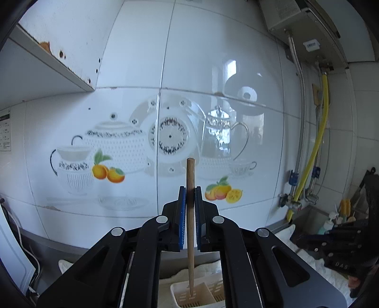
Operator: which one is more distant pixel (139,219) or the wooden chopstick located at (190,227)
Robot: pixel (139,219)
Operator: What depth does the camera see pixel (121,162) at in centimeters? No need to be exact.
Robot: 24 cm
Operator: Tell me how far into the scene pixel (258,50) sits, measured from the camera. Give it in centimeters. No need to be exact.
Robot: 29 cm
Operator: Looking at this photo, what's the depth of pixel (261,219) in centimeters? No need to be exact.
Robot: 37 cm
